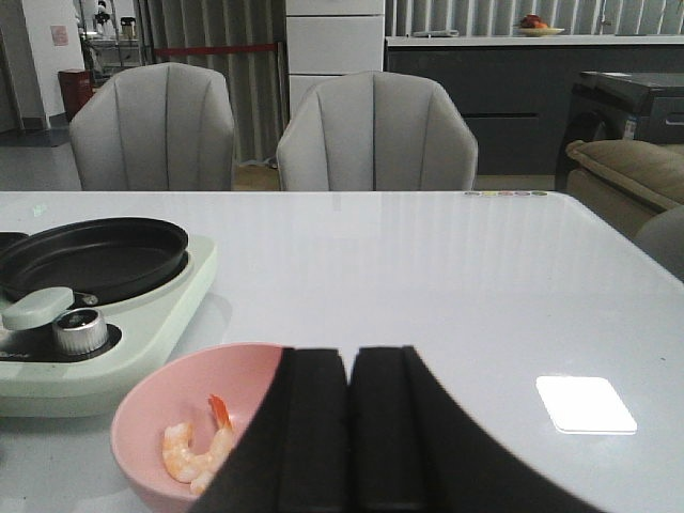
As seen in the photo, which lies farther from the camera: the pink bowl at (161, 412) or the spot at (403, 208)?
spot at (403, 208)
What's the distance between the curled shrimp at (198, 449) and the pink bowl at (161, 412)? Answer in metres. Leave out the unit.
0.034
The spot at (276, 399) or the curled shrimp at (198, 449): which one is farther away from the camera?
curled shrimp at (198, 449)
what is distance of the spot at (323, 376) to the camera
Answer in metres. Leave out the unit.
0.097
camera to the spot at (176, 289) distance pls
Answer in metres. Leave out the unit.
0.459
